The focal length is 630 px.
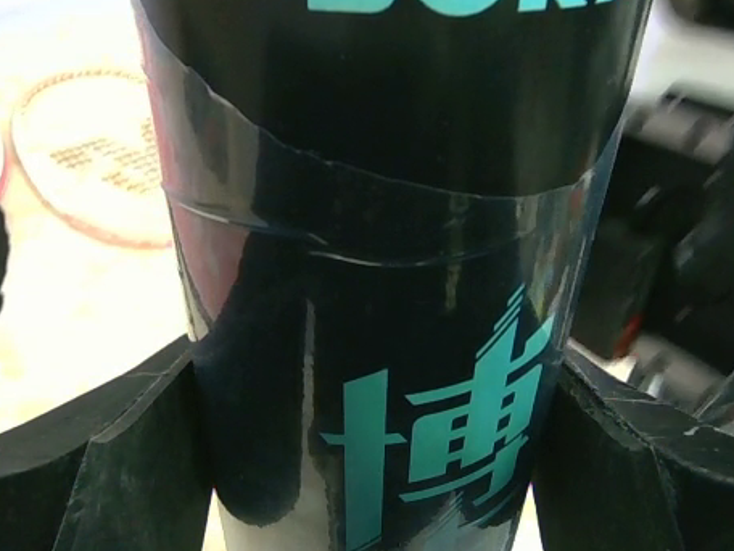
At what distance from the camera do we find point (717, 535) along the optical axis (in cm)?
5.7

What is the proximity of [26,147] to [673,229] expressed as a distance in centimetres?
54.1

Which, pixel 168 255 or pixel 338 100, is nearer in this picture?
pixel 338 100

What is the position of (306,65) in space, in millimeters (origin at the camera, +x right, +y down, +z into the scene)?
(-6, -22, 65)

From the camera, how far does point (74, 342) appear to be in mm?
460

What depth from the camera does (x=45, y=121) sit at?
0.577 meters

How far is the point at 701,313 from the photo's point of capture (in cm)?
19.4

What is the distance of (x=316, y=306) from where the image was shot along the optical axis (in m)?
0.081

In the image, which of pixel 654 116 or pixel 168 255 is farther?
pixel 168 255

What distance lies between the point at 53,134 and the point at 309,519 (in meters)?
0.569

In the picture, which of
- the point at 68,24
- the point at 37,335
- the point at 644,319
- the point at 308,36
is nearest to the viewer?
the point at 308,36

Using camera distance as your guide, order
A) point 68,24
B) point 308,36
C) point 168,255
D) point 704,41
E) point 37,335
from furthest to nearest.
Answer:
point 68,24
point 168,255
point 37,335
point 704,41
point 308,36

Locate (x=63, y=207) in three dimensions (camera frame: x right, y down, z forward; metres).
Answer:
(-0.254, -0.057, 0.523)

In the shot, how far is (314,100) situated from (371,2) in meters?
0.012

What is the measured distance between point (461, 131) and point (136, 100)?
635mm

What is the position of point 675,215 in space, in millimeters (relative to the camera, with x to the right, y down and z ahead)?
(97, -19, 197)

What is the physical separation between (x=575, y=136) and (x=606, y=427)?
0.041 metres

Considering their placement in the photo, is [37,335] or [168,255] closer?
[37,335]

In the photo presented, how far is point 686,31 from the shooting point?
0.629ft

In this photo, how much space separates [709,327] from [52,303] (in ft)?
1.452

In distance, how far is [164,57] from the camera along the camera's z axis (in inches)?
2.84

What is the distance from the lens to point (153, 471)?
0.307 feet

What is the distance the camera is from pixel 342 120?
2.66 inches
